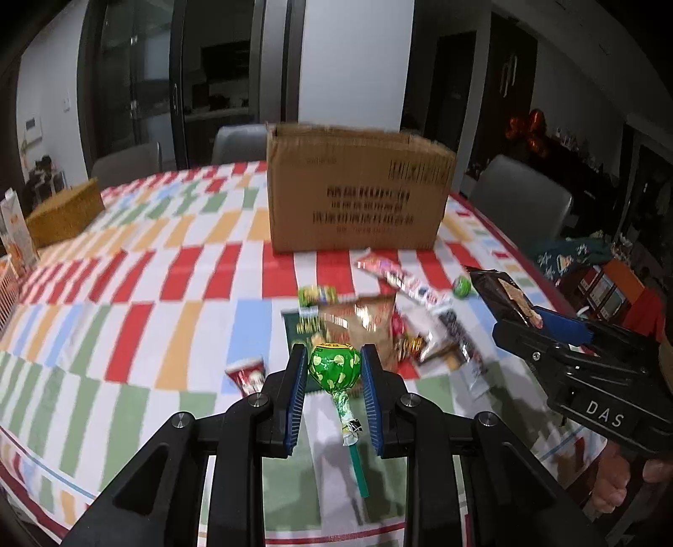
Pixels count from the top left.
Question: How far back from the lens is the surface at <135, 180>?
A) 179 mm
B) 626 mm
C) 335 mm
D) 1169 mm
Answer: B

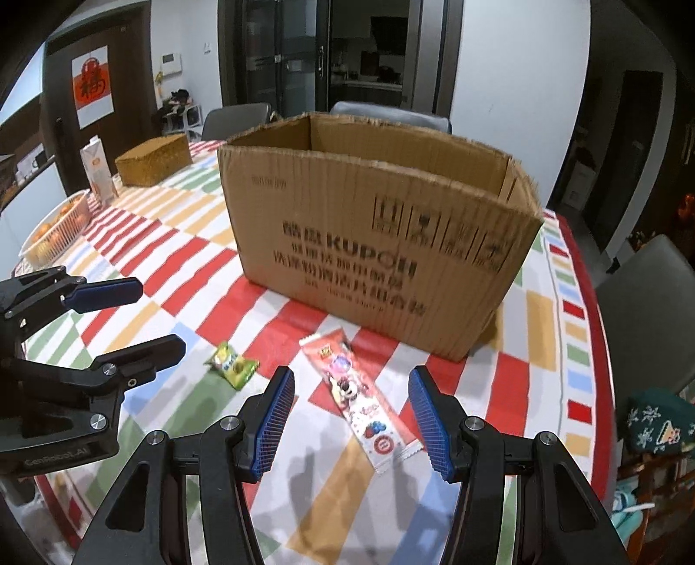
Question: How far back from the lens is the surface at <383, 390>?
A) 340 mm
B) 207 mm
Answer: B

